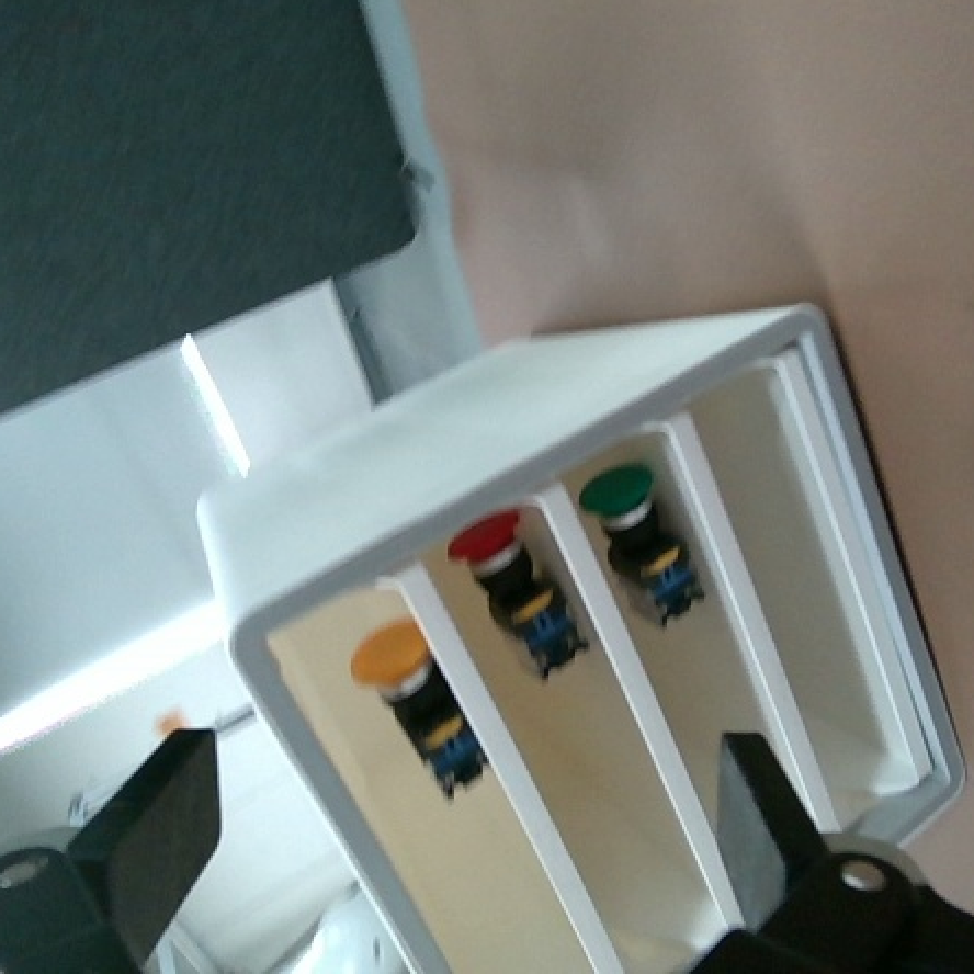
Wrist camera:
Operator: Once the photo is flipped left to right, which side of the frame holds the green-capped button located at (643, 527), right or left?
Robot: left
Operator: Suppose the arm on whichever side of the frame is closer handles the green-capped button located at (643, 527). Is that the left-side arm?
Robot: no
